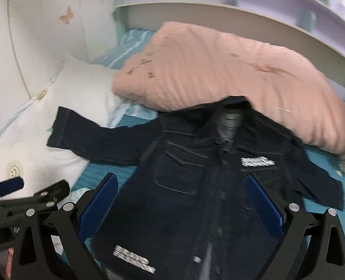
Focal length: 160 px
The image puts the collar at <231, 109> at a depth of 400 mm.
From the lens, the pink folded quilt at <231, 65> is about 428 mm away.
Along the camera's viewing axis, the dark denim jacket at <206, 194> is 367 mm out.
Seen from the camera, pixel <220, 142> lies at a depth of 452 mm.
